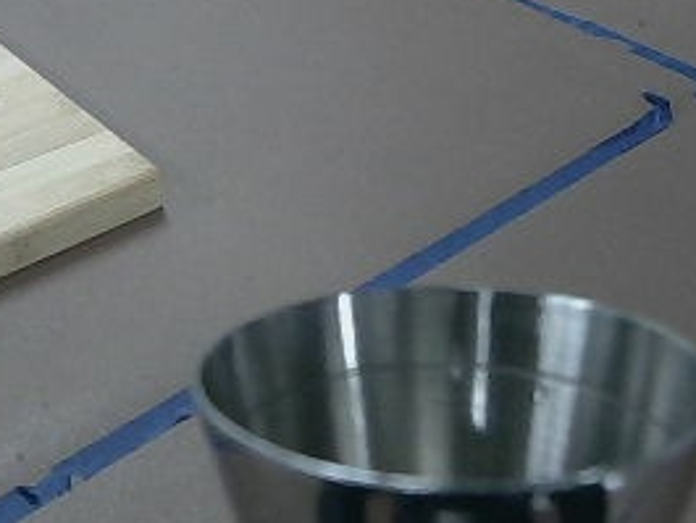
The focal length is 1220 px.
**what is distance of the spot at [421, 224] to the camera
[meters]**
0.451 m

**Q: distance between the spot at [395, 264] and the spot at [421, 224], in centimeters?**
2.6 cm

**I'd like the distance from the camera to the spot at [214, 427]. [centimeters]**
10.4 cm

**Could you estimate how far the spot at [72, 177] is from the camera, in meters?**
0.439 m

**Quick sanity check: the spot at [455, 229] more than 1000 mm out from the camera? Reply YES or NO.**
NO

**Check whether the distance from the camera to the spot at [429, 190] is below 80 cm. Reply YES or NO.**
YES

